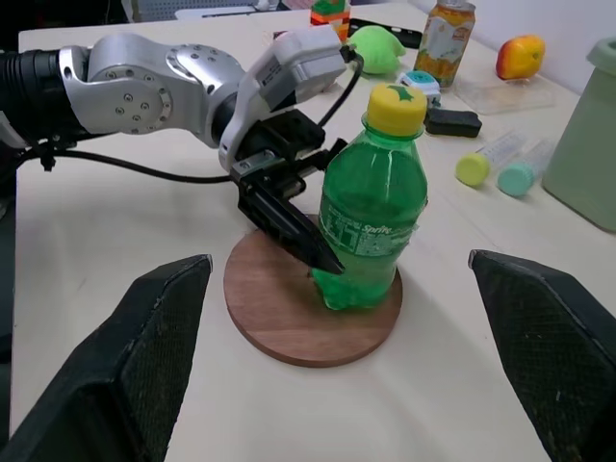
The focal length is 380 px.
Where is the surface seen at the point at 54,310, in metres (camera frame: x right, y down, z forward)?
(-0.183, 0.058, 0.278)

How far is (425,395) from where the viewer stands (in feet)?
0.839

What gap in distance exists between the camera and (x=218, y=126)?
0.903 feet

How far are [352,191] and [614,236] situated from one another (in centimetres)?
33.9

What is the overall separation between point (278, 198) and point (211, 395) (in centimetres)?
13.4

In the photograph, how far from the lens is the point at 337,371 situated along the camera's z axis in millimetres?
263

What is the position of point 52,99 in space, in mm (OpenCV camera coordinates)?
(-169, -89, 255)

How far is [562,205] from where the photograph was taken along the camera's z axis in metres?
0.412

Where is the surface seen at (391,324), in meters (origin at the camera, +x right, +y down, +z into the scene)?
(0.065, 0.069, 0.280)

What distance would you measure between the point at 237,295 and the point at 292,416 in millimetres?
93

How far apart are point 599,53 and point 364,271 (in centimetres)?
30.1

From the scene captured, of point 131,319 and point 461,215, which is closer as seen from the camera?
point 131,319

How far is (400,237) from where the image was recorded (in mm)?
229

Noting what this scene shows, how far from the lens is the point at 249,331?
267mm

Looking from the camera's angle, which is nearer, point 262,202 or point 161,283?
point 161,283

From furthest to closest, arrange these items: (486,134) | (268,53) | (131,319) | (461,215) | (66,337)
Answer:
(486,134)
(461,215)
(66,337)
(268,53)
(131,319)

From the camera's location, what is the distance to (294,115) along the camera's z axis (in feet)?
0.845

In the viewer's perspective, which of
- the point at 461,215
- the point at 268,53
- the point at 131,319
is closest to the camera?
the point at 131,319

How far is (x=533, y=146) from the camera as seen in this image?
1.594ft

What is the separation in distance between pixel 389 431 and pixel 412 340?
0.069 metres

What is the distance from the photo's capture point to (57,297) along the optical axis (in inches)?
11.20

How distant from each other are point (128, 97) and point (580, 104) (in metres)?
0.406

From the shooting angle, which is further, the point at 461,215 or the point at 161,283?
the point at 461,215
